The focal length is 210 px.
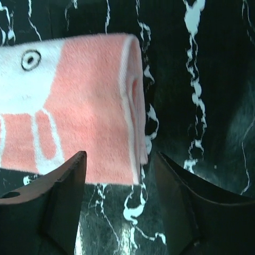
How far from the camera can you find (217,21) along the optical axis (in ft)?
0.488

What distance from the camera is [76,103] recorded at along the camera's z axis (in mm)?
165

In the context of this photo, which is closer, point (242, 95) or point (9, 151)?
point (242, 95)

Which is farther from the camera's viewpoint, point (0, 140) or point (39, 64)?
point (0, 140)

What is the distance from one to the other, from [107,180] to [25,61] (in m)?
0.125

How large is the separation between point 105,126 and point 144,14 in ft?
0.305

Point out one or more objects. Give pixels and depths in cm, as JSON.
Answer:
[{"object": "towel", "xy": [72, 111], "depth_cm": 17.1}]

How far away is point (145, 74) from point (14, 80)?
4.52 inches

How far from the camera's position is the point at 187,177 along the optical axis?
0.317ft

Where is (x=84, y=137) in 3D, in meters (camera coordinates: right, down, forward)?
(-0.037, 0.009, 0.177)

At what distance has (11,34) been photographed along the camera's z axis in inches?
8.09

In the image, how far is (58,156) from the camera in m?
0.191

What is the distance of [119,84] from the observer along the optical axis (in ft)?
0.496

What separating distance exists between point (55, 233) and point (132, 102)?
0.106 m

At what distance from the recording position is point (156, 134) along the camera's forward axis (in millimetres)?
182

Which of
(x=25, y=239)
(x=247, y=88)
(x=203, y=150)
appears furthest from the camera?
(x=203, y=150)

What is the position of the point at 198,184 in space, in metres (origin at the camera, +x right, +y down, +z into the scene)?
(0.030, 0.024, 0.087)

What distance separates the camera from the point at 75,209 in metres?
0.112
